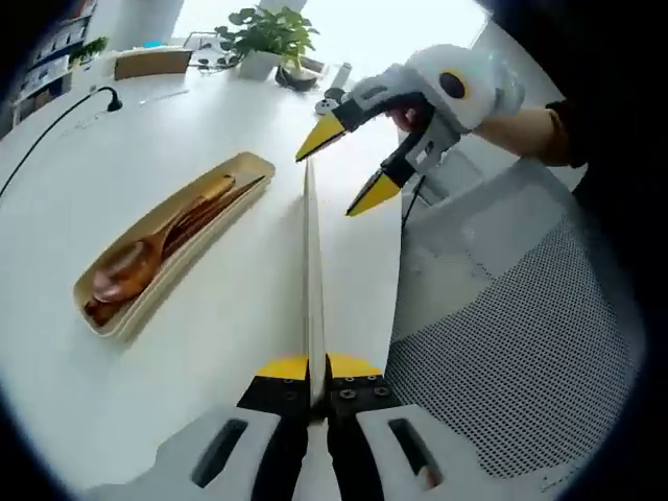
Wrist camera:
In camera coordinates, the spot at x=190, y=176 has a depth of 8.0 inches.
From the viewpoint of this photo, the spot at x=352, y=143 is 20.1 inches away.
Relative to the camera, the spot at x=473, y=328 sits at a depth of 6.6 inches.
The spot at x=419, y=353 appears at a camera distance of 7.5 inches.
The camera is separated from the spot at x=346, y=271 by 8.8 inches.
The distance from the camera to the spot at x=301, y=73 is 28.8 inches.
